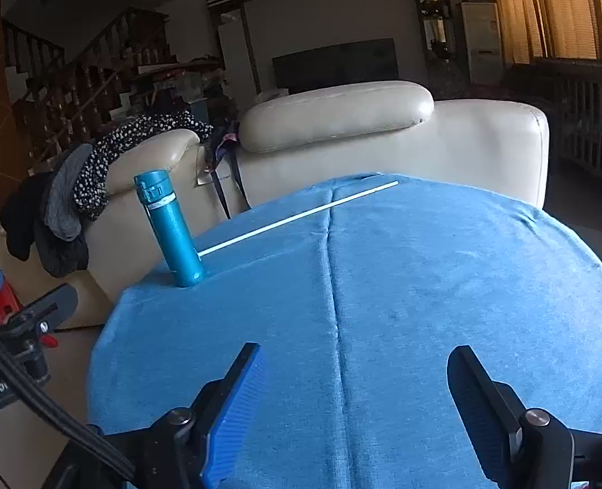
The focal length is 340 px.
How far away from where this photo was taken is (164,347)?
19.20 inches

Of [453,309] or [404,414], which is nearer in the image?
[404,414]

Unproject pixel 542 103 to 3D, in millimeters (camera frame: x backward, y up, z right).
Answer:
(-2189, 1245, 1986)

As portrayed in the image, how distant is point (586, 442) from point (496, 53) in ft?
16.296

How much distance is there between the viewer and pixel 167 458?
66 mm

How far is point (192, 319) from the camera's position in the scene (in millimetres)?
537

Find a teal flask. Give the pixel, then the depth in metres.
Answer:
(169,227), 0.589 metres

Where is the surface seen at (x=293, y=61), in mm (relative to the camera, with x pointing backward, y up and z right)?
(-4303, 2543, -180)

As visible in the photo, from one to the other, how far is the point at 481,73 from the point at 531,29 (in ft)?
3.526

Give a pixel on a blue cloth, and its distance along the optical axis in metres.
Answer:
(432, 288), 0.461 metres

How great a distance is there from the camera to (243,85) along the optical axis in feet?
14.879

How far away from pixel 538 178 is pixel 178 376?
1.037 m

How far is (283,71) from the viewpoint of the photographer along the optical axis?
437.4 cm

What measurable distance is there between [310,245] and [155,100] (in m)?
2.935

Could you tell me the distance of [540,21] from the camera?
2.339 metres

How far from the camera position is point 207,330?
1.642ft

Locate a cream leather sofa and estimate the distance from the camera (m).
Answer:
(338, 116), 0.831 m

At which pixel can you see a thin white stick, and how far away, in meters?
(299,216), 0.791 meters

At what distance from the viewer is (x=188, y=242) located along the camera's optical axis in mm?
624

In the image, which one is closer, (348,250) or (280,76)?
(348,250)
